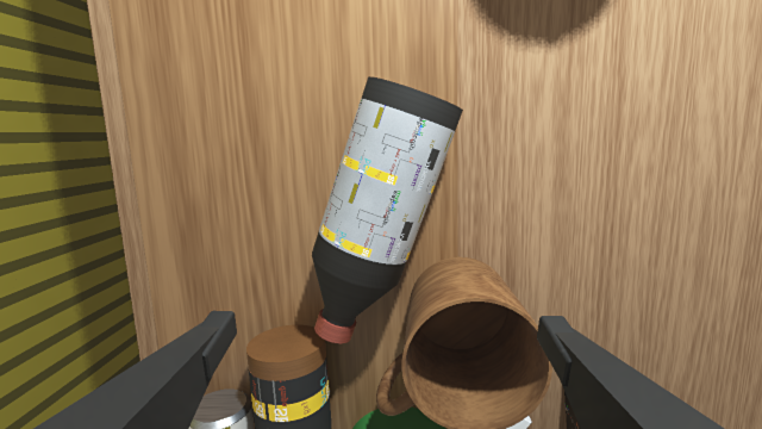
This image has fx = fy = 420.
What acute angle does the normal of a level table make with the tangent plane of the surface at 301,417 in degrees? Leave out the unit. 59
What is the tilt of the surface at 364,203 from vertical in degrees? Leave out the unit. 78
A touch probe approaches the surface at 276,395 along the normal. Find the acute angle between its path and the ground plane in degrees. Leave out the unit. 89
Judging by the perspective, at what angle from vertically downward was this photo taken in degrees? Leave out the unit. 12
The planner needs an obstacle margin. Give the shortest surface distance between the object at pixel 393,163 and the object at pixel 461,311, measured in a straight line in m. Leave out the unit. 0.016
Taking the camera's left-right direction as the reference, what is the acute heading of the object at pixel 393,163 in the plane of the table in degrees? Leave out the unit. 71
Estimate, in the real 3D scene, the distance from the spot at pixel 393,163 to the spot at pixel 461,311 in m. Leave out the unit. 0.154
